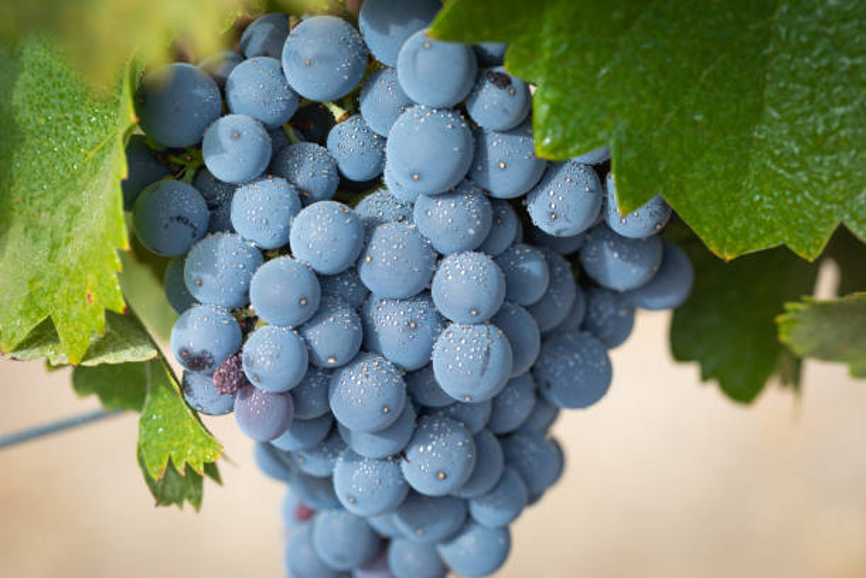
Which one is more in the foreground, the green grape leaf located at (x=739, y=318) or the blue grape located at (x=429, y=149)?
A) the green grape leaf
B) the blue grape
B) the blue grape

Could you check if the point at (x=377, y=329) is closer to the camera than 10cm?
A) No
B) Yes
A) No

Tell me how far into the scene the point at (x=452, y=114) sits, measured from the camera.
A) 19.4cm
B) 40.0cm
A) 19.4cm

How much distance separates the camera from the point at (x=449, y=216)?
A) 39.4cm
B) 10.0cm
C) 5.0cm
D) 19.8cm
D) 19.8cm

